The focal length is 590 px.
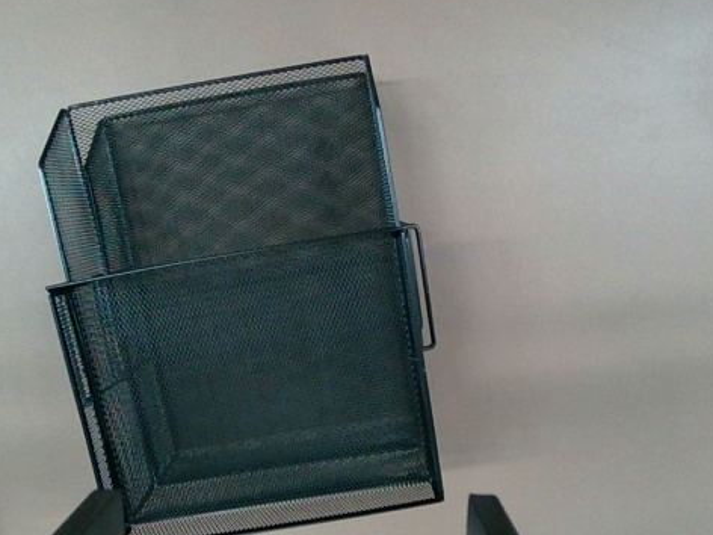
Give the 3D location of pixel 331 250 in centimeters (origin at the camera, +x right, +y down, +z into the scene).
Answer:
(-2.0, -1.3, 45.5)

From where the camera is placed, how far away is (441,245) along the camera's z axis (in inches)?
21.52

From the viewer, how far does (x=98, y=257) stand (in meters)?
0.468

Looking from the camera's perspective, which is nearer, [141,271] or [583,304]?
[141,271]

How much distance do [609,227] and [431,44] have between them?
233 mm

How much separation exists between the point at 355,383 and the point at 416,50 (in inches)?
11.92

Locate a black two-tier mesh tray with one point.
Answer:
[245, 325]

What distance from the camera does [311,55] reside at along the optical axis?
0.528 metres

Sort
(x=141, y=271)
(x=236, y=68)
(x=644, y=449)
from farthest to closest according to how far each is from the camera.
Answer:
1. (x=644, y=449)
2. (x=236, y=68)
3. (x=141, y=271)

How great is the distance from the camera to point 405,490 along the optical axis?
434mm

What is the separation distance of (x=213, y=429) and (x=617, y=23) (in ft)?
1.697

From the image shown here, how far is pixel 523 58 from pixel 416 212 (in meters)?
0.165

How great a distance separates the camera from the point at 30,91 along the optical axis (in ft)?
1.722

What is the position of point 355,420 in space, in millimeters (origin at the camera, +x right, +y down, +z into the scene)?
(-1, 143, 538)

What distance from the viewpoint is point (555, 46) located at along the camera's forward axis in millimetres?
530

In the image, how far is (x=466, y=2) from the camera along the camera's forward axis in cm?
52.5

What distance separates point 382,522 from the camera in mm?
573
